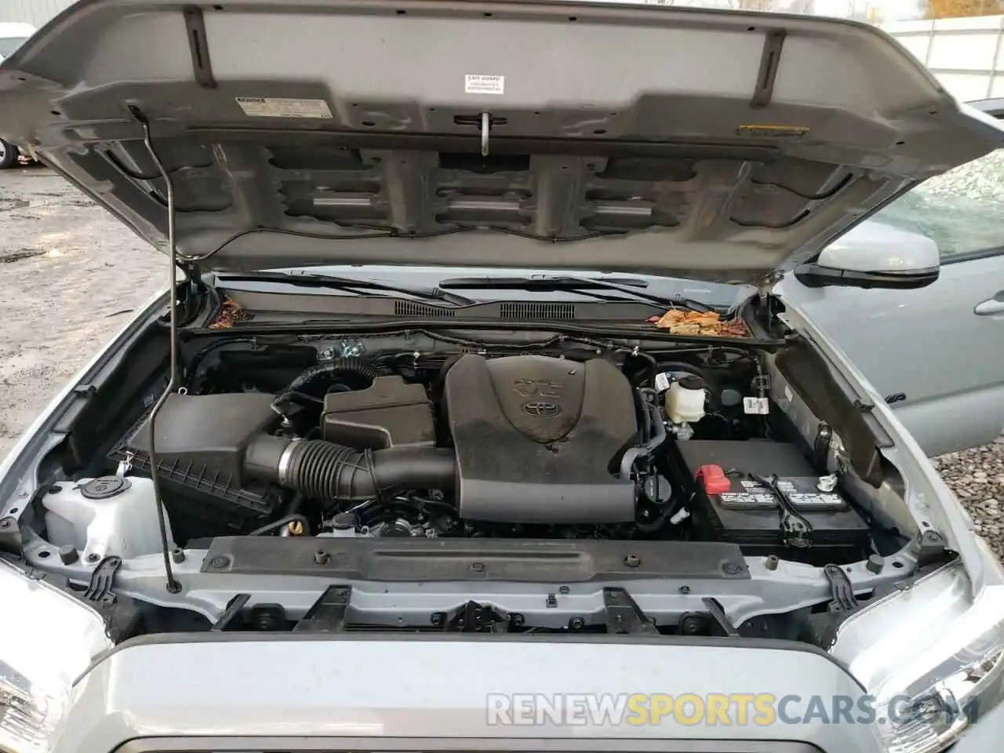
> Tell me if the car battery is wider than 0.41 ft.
Yes.
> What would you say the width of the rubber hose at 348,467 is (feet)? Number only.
0.3
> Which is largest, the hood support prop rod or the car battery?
hood support prop rod
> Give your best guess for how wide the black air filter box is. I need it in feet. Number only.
0.8
